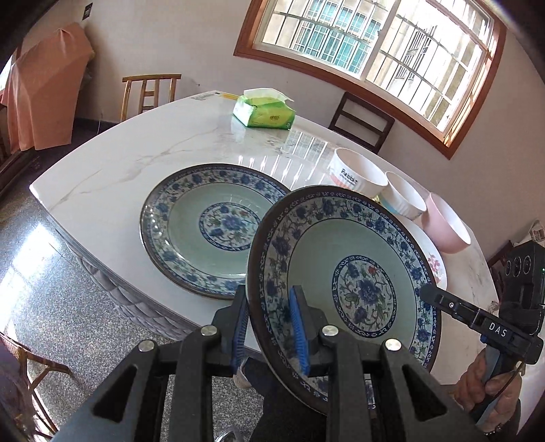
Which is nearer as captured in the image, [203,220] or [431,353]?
[431,353]

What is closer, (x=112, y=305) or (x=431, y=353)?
(x=431, y=353)

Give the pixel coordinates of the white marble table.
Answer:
[112, 170]

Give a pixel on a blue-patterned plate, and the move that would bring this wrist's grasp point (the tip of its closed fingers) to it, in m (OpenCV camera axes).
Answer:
(344, 282), offset (0.060, 0.003, 0.025)

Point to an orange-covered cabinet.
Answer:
[44,85]

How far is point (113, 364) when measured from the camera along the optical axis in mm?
545

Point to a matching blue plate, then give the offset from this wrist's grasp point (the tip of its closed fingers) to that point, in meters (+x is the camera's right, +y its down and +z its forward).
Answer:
(204, 224), offset (-0.070, -0.046, 0.090)

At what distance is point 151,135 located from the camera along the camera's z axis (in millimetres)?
332

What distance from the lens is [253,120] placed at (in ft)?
1.429

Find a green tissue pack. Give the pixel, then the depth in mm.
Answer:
[264,112], 432 mm

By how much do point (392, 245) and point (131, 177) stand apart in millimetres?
348

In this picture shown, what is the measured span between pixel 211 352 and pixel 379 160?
2.447 feet

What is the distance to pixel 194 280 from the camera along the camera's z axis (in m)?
0.167

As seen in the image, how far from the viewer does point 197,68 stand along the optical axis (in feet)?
3.187

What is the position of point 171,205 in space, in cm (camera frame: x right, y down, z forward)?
(-11.0, -3.3, 21.7)

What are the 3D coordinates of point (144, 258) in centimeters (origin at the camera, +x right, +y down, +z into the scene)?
(-12.7, 2.4, 18.6)

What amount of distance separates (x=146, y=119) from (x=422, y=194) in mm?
857

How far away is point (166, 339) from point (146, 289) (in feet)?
2.395

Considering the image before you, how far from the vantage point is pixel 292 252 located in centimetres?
14.6

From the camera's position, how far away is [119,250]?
0.595ft

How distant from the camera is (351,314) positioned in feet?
0.470
